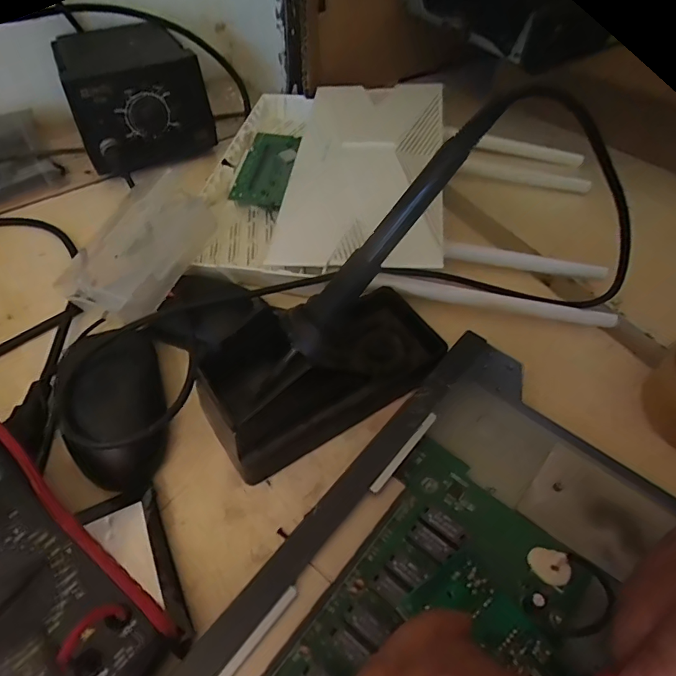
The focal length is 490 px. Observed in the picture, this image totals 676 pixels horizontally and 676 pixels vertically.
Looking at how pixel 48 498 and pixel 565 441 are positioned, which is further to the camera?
pixel 565 441

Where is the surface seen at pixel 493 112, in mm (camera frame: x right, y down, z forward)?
(64, -93, 201)

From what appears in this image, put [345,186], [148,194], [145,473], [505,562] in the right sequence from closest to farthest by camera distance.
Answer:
[505,562] → [145,473] → [148,194] → [345,186]

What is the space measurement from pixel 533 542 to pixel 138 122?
0.43m

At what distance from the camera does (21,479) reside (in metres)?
0.24

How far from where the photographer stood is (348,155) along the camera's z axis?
0.40 meters

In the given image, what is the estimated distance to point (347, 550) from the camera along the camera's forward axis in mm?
231

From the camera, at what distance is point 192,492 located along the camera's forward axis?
11.04 inches

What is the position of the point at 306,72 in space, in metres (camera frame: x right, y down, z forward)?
(-0.030, -0.252, 0.464)

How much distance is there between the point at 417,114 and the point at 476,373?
0.24m

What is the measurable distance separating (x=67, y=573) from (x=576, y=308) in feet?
1.10

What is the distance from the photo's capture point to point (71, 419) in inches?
10.72

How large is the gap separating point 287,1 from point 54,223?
0.28 m

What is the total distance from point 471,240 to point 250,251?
18.6 cm

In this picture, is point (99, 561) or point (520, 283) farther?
point (520, 283)

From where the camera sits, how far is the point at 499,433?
0.31 m

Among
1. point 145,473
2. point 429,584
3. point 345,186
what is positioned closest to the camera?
point 429,584

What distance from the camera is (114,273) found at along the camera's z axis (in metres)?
0.35

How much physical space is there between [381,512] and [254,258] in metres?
0.23

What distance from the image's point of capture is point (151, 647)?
0.672 ft

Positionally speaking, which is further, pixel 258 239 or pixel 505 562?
pixel 258 239

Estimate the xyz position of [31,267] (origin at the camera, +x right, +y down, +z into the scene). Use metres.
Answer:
(-0.241, -0.056, 0.386)

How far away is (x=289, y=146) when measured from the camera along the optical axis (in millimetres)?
445
